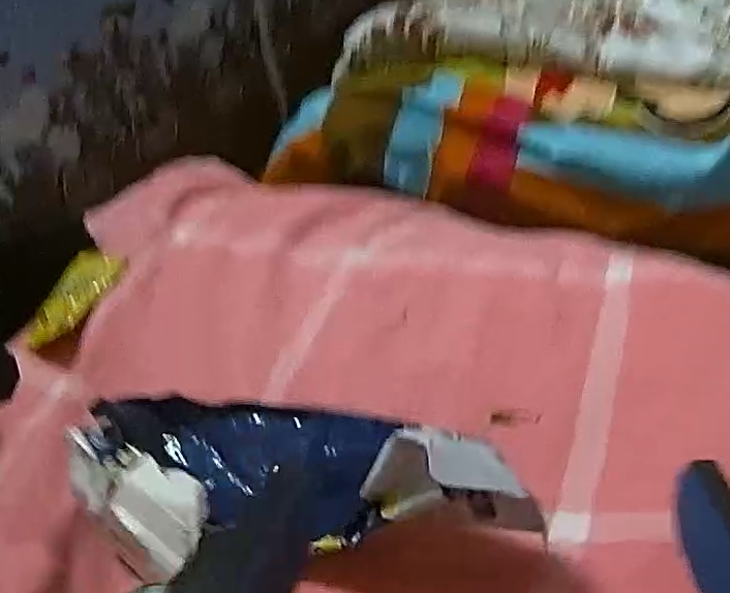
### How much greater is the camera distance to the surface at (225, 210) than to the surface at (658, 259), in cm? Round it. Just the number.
11

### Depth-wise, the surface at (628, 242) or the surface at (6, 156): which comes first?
surface at (628, 242)

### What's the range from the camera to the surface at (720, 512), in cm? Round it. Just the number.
8

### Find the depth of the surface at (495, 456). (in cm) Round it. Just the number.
12

